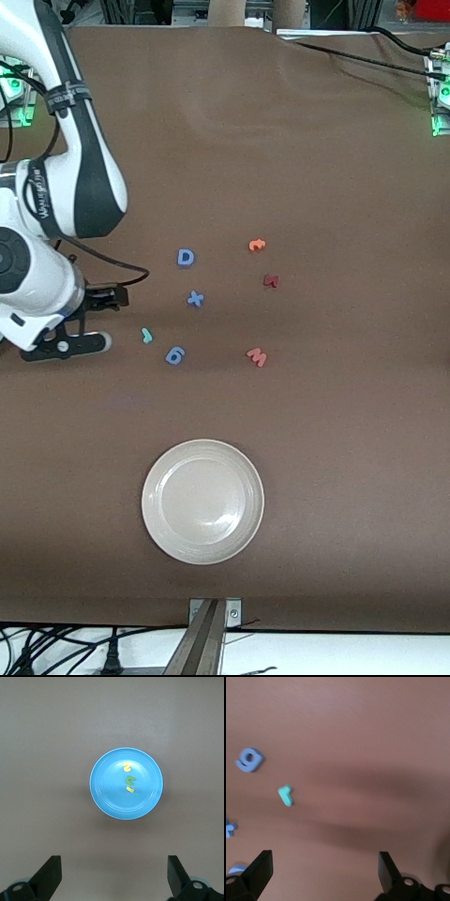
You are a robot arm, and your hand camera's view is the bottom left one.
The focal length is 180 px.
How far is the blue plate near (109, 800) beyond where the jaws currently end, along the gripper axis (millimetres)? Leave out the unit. 348
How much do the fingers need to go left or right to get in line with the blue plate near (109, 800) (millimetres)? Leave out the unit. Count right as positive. -40
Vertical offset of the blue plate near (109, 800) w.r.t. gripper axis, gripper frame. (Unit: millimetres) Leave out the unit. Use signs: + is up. +5
